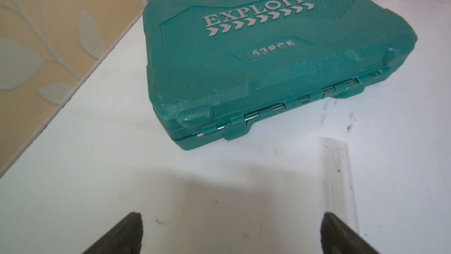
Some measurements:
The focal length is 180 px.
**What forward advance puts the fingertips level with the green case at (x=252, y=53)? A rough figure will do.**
0.10m.

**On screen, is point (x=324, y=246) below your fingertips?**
Yes.

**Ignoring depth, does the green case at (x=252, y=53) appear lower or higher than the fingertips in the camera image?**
Higher.

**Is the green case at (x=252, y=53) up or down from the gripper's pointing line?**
Up.

